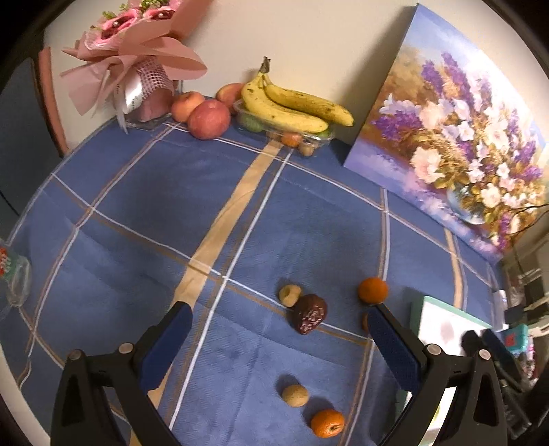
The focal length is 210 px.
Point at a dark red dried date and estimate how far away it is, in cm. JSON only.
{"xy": [310, 316], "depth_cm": 20.4}
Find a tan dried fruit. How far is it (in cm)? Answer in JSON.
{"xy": [290, 295], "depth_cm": 21.9}
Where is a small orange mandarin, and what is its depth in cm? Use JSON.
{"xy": [373, 290], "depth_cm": 23.0}
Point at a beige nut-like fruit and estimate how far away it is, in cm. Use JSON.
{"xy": [295, 395], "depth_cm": 16.6}
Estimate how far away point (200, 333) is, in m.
0.19
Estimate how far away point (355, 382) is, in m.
0.20
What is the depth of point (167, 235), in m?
0.23
